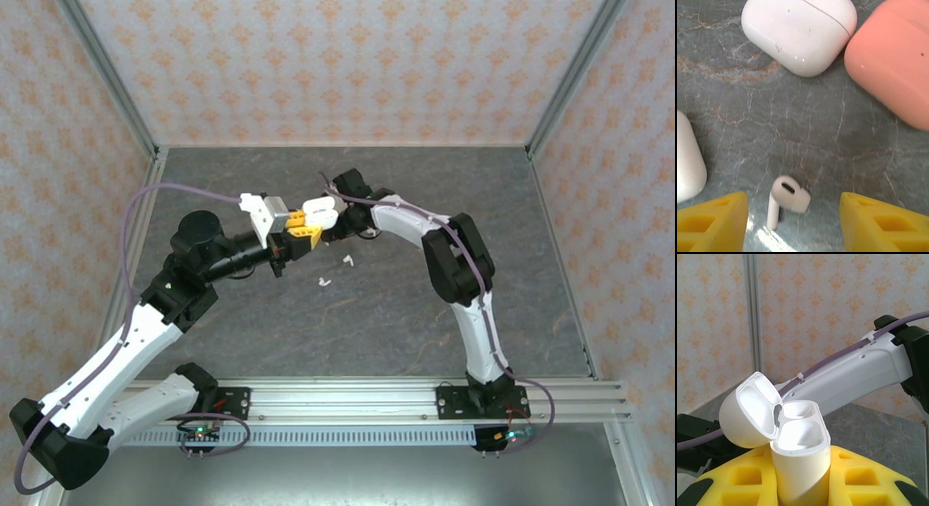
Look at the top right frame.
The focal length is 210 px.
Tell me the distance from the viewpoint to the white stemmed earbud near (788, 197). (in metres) 0.107 metres
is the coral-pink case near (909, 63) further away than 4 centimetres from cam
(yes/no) yes
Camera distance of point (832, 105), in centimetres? 11.4 centimetres
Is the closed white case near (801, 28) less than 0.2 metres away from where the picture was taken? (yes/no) yes
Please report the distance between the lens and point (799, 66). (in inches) 4.1 inches
